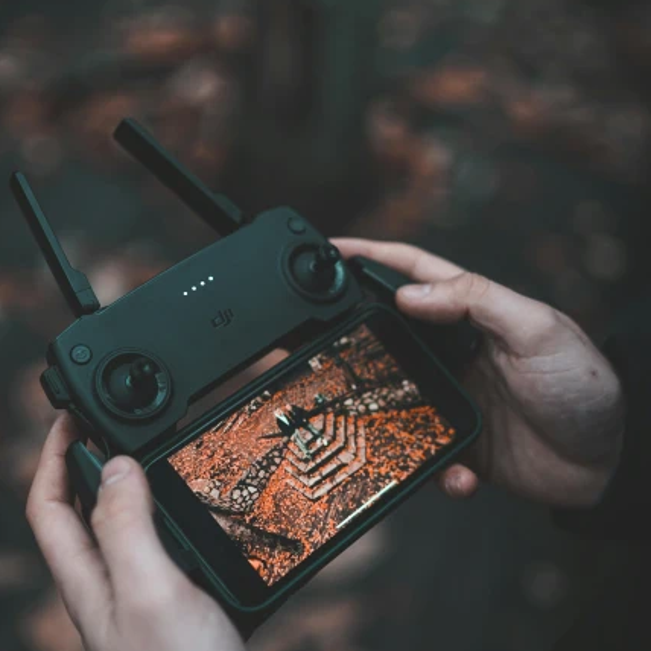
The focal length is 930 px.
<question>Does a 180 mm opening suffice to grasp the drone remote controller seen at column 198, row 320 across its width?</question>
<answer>Yes.</answer>
